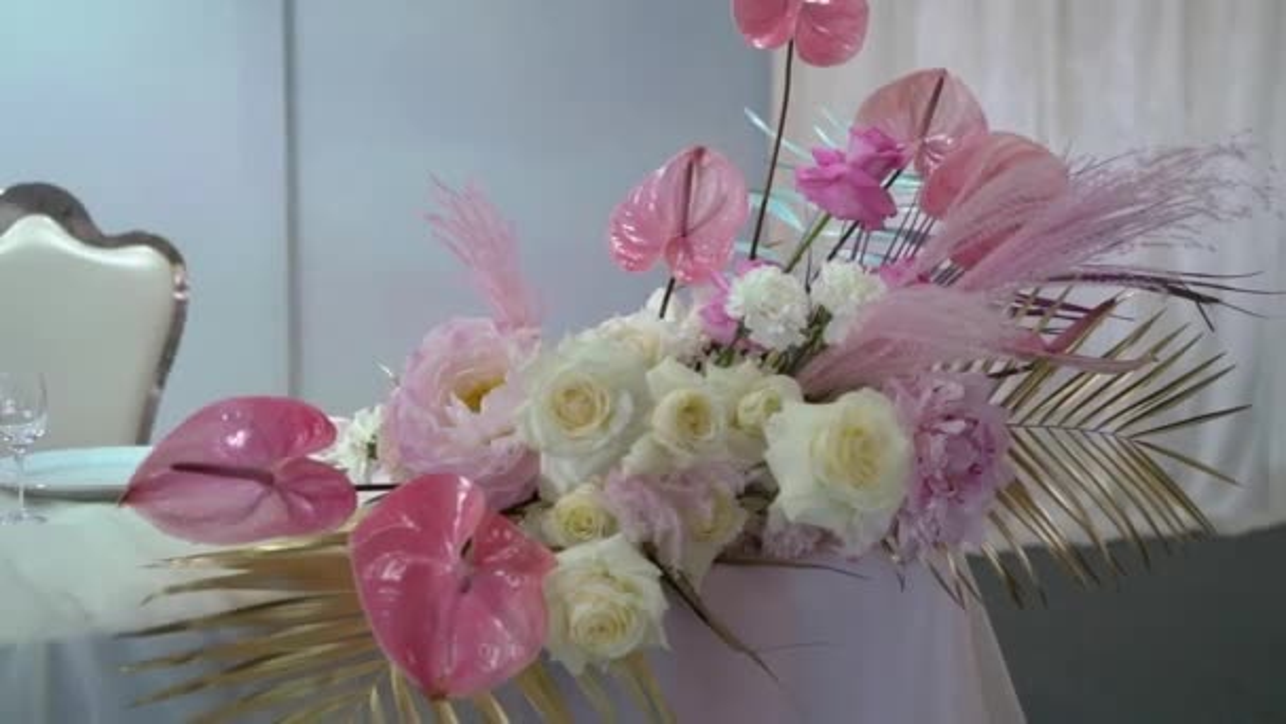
What's the minimum gripper opening that fits around the green stem @ (775,149) in millimetres? -> roughly 4 mm
What's the minimum gripper opening that fits around the pink peony @ (466,409) in millimetres? -> roughly 110 mm
What's the z-distance of the pink peony @ (466,409) from the camera in millimetres? -> roughly 1087 mm
Which one is more distant from the lens: the green stem @ (775,149) or the pink anthurium flower @ (244,475)? -> the green stem
